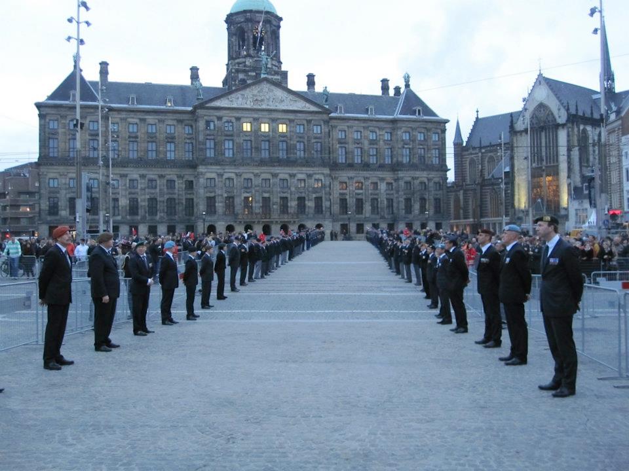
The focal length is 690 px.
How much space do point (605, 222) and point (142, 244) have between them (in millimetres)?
29245

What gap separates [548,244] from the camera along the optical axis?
7988 mm

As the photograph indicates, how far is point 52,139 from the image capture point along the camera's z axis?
7831 cm

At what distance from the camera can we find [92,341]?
11836 millimetres

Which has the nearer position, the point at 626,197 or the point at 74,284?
the point at 74,284

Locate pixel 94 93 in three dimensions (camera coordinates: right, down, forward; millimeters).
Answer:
(-24409, -15824, 76375)

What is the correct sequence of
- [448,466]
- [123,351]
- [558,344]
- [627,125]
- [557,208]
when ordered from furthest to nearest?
[557,208], [627,125], [123,351], [558,344], [448,466]

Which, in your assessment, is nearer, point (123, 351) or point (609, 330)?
point (609, 330)

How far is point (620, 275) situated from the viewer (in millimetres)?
15594

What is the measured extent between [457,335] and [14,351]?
7.35 meters

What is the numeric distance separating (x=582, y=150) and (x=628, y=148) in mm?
20027

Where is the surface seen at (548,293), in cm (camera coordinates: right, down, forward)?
(266, 66, 784)

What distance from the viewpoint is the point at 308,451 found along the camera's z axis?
555 cm

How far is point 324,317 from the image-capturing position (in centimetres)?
1450

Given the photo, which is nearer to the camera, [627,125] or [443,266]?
[443,266]

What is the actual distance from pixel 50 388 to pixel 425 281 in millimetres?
12183

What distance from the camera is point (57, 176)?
78.5 meters

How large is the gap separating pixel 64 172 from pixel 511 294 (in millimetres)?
76430

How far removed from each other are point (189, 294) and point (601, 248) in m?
13.6

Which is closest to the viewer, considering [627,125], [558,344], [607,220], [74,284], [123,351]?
[558,344]

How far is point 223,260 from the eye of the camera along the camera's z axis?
18484 millimetres

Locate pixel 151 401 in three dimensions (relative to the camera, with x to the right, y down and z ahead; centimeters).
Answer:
(-172, 175, 724)

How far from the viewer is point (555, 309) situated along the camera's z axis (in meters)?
7.69
